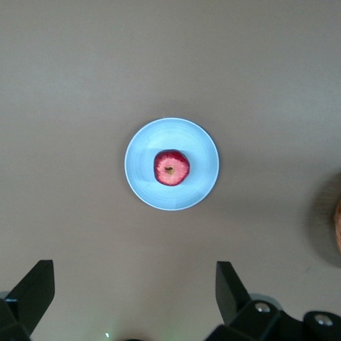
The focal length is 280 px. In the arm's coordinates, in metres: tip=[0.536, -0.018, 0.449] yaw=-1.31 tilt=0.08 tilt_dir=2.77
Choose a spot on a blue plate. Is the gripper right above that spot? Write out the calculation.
Blue plate: pixel (143, 171)
Where the gripper would land: (156, 175)
Error right in the image ≈ -0.033 m
Error up in the image ≈ -0.003 m
Image right, in the arm's axes = (cos(yaw), sin(yaw)) = (cos(-1.31), sin(-1.31)) = (0.258, -0.966)
Image up, in the arm's axes = (-sin(yaw), cos(yaw)) = (0.966, 0.258)
Move = error right · image right + error up · image up = -0.033 · (0.258, -0.966) + (-0.003) · (0.966, 0.258) = (-0.011, 0.031) m
New position = tip + move = (0.536, -0.018) + (-0.011, 0.031) = (0.525, 0.013) m
Distance to move = √((-0.011)² + 0.031²) = 0.033 m
Lined up (within 0.02 m)? 0.033 ≥ 0.02, so no
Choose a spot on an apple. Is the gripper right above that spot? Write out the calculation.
Apple: pixel (171, 168)
Where the gripper would land: (156, 175)
Error right in the image ≈ 0.029 m
Error up in the image ≈ 0.015 m
Image right, in the arm's axes = (cos(yaw), sin(yaw)) = (cos(-1.31), sin(-1.31)) = (0.258, -0.966)
Image up, in the arm's axes = (-sin(yaw), cos(yaw)) = (0.966, 0.258)
Move = error right · image right + error up · image up = 0.029 · (0.258, -0.966) + 0.015 · (0.966, 0.258) = (0.022, -0.024) m
New position = tip + move = (0.536, -0.018) + (0.022, -0.024) = (0.558, -0.042) m
Distance to move = √(0.022² + (-0.024)²) = 0.033 m
Lined up (within 0.02 m)? 0.033 ≥ 0.02, so no
